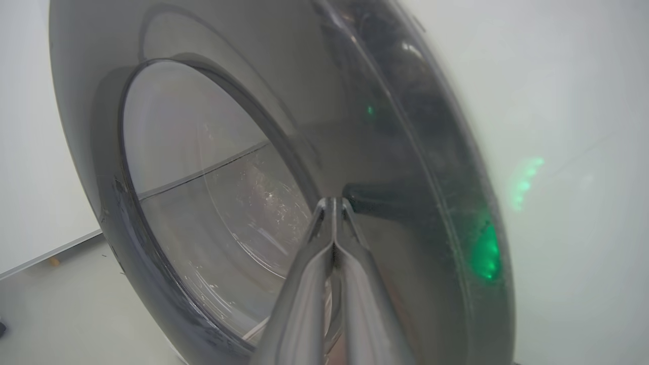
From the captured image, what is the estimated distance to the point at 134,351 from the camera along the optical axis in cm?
56.0

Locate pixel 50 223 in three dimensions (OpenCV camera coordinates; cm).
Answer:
(-85.7, 8.1, 74.3)

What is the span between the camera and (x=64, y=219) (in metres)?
0.77

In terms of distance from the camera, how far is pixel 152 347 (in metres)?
0.57

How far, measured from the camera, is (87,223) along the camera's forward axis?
834 mm

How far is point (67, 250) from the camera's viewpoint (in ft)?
2.91

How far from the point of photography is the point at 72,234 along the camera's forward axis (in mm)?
804

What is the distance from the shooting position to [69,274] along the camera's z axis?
776mm

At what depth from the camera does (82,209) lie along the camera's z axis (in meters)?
0.81

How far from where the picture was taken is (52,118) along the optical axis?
676 mm
